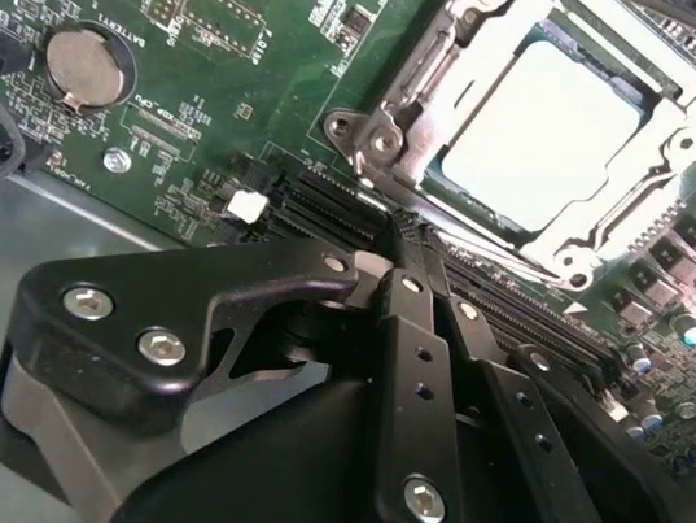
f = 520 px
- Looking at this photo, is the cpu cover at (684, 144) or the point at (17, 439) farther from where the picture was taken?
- The cpu cover at (684, 144)
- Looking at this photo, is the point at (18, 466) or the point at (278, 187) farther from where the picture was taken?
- The point at (278, 187)
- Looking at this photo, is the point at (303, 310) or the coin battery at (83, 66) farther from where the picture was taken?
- The coin battery at (83, 66)
